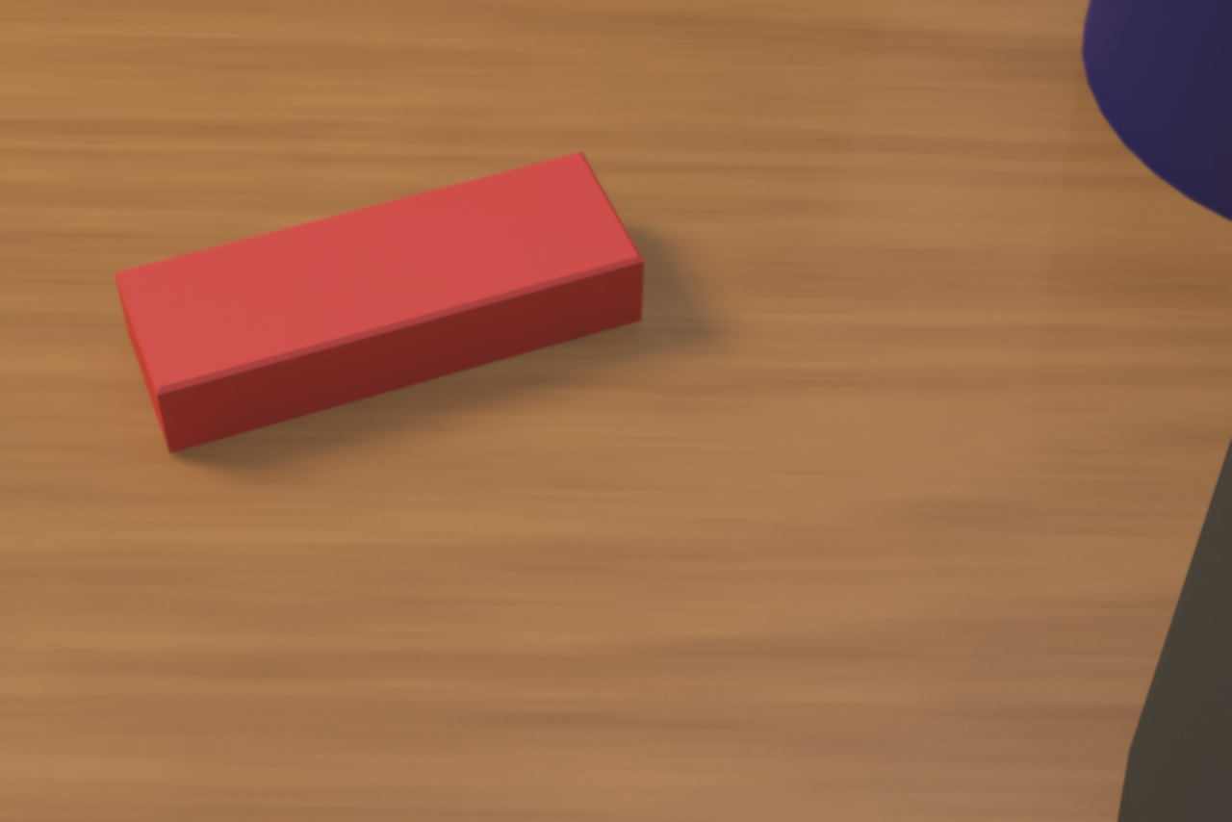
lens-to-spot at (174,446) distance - 0.354 m
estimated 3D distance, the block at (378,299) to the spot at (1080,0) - 0.167 m
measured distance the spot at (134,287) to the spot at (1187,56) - 0.187 m
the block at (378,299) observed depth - 0.357 m
